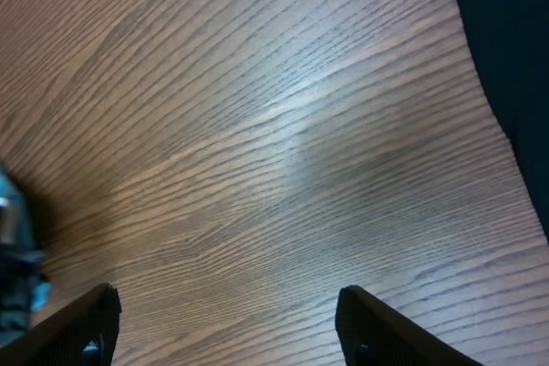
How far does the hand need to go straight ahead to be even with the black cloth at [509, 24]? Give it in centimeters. 14.3 cm
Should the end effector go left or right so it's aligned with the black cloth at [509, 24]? Right
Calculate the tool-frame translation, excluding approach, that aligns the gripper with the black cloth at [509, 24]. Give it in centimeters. Right 16.5 cm / up 7.5 cm
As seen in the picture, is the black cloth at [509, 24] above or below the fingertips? Above
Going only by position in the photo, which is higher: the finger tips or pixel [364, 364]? The finger tips
